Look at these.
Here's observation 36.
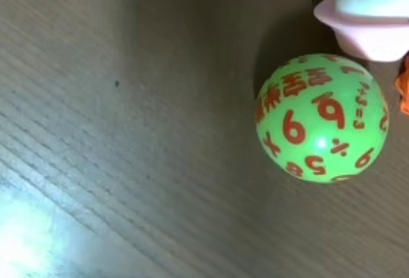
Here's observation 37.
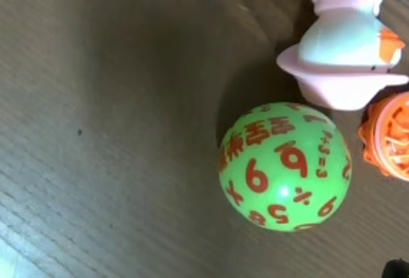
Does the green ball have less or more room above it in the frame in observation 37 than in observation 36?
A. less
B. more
B. more
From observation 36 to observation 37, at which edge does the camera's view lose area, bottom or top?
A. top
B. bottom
B. bottom
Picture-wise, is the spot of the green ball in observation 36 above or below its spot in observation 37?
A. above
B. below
A. above
